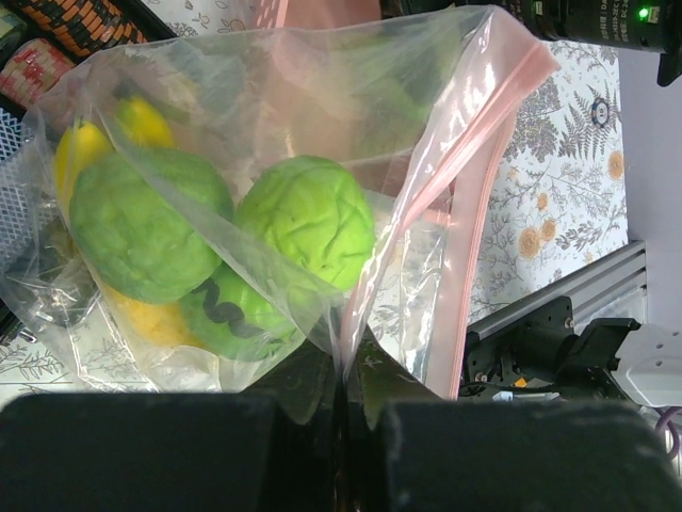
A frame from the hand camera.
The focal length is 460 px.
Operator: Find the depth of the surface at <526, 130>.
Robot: 54 centimetres
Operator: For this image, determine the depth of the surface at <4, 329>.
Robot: 26 centimetres
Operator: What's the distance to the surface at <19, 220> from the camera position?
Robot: 27 centimetres
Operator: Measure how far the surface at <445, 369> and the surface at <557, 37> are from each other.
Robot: 18 centimetres
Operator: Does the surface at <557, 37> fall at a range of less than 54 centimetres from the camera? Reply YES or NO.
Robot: YES
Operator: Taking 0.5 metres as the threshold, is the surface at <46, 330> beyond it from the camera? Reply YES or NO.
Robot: NO
